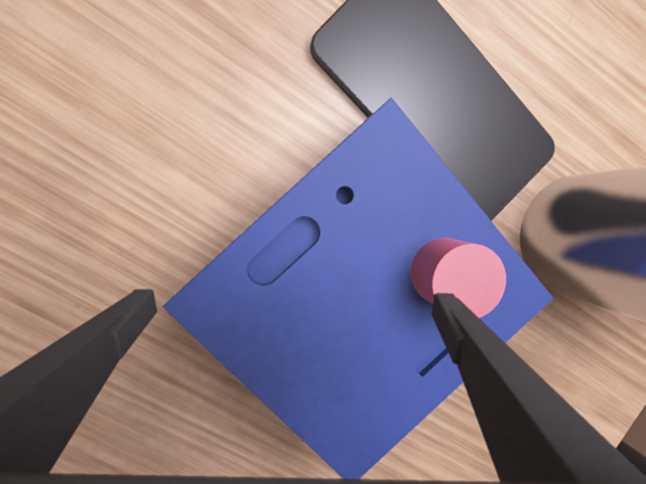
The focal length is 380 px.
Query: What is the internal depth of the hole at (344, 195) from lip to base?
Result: 0.5 inches
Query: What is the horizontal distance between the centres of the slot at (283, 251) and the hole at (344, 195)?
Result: 1.5 inches
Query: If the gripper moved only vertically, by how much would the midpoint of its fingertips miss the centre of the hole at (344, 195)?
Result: 1.7 inches
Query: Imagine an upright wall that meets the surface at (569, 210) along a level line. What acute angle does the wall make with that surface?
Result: 2°
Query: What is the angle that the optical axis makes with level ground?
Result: 81°
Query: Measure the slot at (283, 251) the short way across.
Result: 0.6 inches
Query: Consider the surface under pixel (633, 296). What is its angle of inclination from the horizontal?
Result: 89°
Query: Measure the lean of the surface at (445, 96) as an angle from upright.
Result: 90°
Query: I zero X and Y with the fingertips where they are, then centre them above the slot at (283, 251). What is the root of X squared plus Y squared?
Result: 0.3 inches
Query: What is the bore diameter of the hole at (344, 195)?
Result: 0.3 inches
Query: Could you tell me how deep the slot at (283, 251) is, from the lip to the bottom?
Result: 0.2 inches
